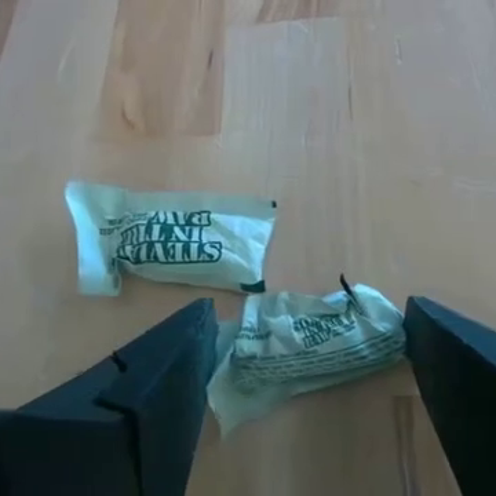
So that the arms' paths don't cross, which object should the right-hand arm in the image handle, the crumpled packet located at (309, 338) or the flat packet located at (171, 237)? Format: JSON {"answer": "the crumpled packet"}
If the picture were rotated 90 degrees clockwise, would the flat packet located at (171, 237) appear below or above the crumpled packet located at (309, 338)? Format: JSON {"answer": "above"}
